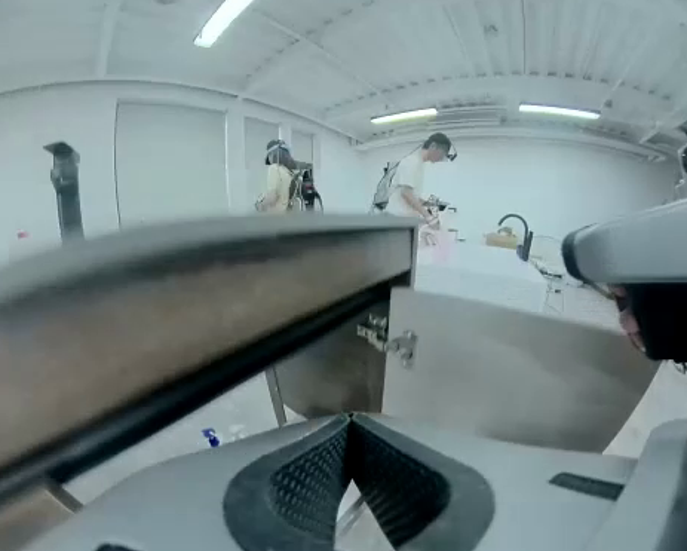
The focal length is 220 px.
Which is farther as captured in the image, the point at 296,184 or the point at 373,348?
the point at 296,184

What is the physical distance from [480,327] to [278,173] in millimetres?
1860

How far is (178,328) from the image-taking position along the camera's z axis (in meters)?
0.091

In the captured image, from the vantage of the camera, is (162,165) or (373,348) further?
(162,165)

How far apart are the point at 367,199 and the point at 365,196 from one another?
0.084m

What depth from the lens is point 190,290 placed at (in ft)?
0.311

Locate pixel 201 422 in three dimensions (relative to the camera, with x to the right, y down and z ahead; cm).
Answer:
(-61.2, 60.3, 72.4)

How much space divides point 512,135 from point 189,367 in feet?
16.417

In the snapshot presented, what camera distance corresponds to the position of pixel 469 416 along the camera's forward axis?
0.832ft

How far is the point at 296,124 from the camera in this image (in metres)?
3.755

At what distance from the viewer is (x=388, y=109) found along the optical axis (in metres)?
3.660

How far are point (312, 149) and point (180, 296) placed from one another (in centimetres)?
499.6

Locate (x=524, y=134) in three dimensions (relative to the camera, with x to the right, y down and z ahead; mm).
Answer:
(3049, -2532, 2956)

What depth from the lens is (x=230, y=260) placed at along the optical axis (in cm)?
11.0

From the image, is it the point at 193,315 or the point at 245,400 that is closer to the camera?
the point at 193,315

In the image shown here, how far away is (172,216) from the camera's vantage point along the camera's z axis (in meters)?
2.481

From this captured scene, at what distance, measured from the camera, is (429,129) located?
3.945 meters

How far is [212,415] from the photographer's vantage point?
2.540 feet

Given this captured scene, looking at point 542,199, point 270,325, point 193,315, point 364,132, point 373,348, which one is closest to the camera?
point 193,315

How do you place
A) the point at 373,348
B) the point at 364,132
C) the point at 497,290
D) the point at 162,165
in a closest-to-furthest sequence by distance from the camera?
the point at 373,348
the point at 497,290
the point at 162,165
the point at 364,132

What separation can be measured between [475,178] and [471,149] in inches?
23.86

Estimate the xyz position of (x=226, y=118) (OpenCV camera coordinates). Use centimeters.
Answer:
(-170.5, -238.3, 281.8)

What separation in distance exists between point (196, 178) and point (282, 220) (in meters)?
3.462
